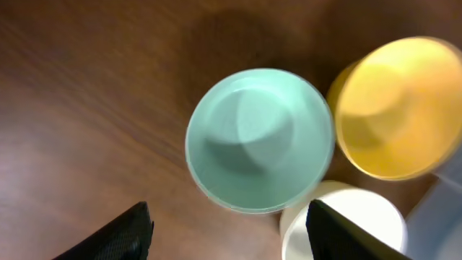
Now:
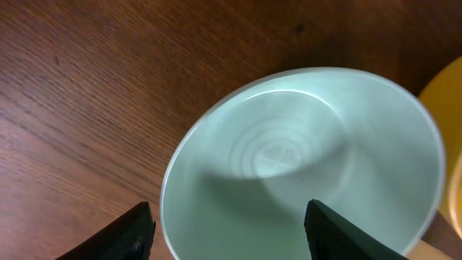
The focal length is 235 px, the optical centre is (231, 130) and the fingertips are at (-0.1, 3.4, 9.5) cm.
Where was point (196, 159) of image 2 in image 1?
[202, 131]
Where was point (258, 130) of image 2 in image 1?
[238, 112]
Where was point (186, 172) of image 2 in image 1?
[197, 140]
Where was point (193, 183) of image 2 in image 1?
[201, 147]
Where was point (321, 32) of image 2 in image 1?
[269, 56]
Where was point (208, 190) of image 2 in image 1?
[210, 152]
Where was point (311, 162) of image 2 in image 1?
[272, 131]
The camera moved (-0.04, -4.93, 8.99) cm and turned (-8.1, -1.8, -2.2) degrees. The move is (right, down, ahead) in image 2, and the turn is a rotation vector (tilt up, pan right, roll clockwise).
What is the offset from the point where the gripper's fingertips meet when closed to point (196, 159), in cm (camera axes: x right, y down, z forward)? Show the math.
In image 1: (202, 131)
Lens distortion: small
With the camera's turn undone = (202, 131) rotated by (8.1, 1.8, 2.2) degrees = (210, 97)
Shift in y = 97 − 159 = -62 px
Pixels from centre = 97 − 130 = -33 px
Depth = (focal length × move down − pixels from centre × move ahead) ÷ shift = (235 × (-4.93) − (-33) × 8.99) ÷ (-62) = (-1158.55 − (-296.67)) ÷ (-62) = -861.88 ÷ (-62) = 13.9 cm
Right of the camera = (x − centre x) × depth ÷ focal length = (196 − 231) × 13.9 ÷ 235 = -2.1 cm
Down from the camera = (y − centre y) × depth ÷ focal length = (159 − 130) × 13.9 ÷ 235 = 1.7 cm
From the fingertips = (right, down, depth) − fingertips = (-2.1, 1.7, 13.9) − (-0.1, 3.4, 9.5) = (-2.0, -1.7, 4.4) cm
If I closed now, would that point be between the fingertips? no
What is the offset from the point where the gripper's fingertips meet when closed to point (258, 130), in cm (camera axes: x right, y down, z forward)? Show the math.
In image 1: (238, 112)
Lens distortion: small
With the camera's turn undone = (238, 112) rotated by (8.1, 1.8, 2.2) degrees = (247, 78)
Shift in y = 78 − 130 = -52 px
Pixels from centre = 78 − 130 = -52 px
Depth = (focal length × move down − pixels from centre × move ahead) ÷ shift = (235 × (-4.93) − (-52) × 8.99) ÷ (-52) = (-1158.55 − (-467.48)) ÷ (-52) = -691.07 ÷ (-52) = 13.3 cm
Right of the camera = (x − centre x) × depth ÷ focal length = (258 − 231) × 13.3 ÷ 235 = 1.5 cm
Down from the camera = (y − centre y) × depth ÷ focal length = (130 − 130) × 13.3 ÷ 235 = 0.0 cm
From the fingertips = (right, down, depth) − fingertips = (1.5, 0.0, 13.3) − (-0.1, 3.4, 9.5) = (1.6, -3.4, 3.8) cm
If I closed now, would that point be between the fingertips? no
